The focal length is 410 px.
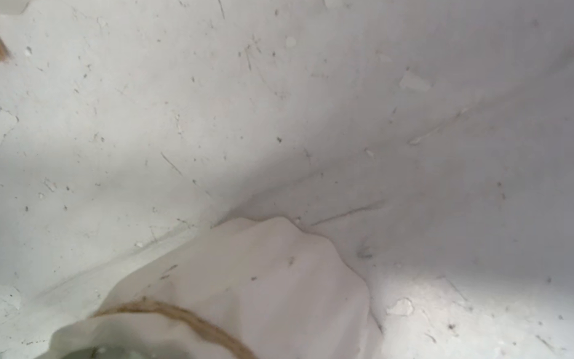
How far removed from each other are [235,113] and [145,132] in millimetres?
44

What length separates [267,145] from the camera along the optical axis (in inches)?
6.23

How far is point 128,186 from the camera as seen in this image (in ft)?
0.613

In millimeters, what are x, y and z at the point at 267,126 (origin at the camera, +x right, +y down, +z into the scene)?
(-7, -18, 157)

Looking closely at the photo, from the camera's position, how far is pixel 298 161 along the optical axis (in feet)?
0.508

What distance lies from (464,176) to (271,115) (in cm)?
6.9

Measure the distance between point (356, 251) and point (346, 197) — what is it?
1.9 cm

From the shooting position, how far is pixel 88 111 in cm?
18.8

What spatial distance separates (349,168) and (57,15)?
0.142 metres

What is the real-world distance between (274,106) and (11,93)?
14.0cm

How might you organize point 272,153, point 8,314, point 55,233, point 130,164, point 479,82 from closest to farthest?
point 479,82 < point 272,153 < point 130,164 < point 55,233 < point 8,314

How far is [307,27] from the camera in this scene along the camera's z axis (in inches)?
5.75

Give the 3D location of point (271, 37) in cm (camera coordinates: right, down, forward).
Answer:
(-0.6, -4.6, 15.1)

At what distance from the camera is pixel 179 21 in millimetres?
164

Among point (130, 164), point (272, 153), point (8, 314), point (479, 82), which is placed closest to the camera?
point (479, 82)

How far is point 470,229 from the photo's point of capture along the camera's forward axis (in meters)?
0.136

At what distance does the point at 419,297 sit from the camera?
0.146 metres

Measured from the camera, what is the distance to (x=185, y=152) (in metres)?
0.173

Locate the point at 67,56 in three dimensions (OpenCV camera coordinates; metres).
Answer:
(-0.097, -0.050, 0.187)

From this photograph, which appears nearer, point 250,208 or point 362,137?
point 362,137

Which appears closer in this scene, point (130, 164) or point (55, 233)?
point (130, 164)

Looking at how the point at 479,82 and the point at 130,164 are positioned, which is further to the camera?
the point at 130,164

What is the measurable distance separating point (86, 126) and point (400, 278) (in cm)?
15.0
